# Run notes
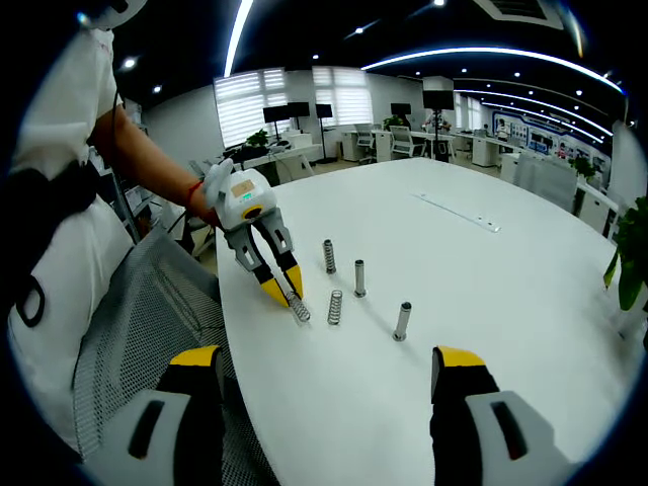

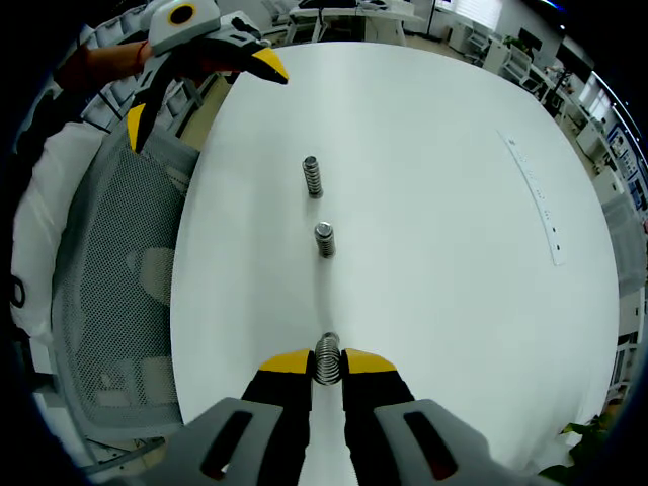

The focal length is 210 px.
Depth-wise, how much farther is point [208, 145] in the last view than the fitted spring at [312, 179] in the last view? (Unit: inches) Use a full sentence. The distance from the camera to point [208, 145] in the last view minus the distance to the fitted spring at [312, 179] in the last view comes out to 3.1 in.
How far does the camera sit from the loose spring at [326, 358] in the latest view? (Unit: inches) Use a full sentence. The loose spring at [326, 358] in the latest view is at a depth of 4.1 in.
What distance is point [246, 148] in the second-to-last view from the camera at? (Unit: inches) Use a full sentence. Point [246, 148] in the second-to-last view is at a depth of 82.8 in.
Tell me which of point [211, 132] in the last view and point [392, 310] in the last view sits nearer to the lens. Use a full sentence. Checking point [211, 132] in the last view against point [392, 310] in the last view, the one with less depth is point [392, 310] in the last view.
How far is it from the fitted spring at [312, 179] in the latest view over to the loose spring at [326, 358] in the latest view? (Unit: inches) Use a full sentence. The direct distance between the fitted spring at [312, 179] in the latest view and the loose spring at [326, 358] in the latest view works out to 6.7 in.
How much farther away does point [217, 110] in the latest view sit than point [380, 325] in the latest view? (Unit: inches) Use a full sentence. The distance from the camera to point [217, 110] in the latest view minus the distance to point [380, 325] in the latest view comes out to 50.2 in.
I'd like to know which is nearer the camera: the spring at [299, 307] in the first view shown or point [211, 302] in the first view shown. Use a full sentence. Comparing the spring at [299, 307] in the first view shown and point [211, 302] in the first view shown, the smaller distance from the camera belongs to the spring at [299, 307] in the first view shown.
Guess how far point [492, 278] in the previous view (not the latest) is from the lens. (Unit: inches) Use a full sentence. The range from the camera to point [492, 278] in the previous view (not the latest) is 11.2 in.
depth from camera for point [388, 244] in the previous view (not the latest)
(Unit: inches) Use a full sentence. The distance from the camera to point [388, 244] in the previous view (not the latest) is 16.0 in.
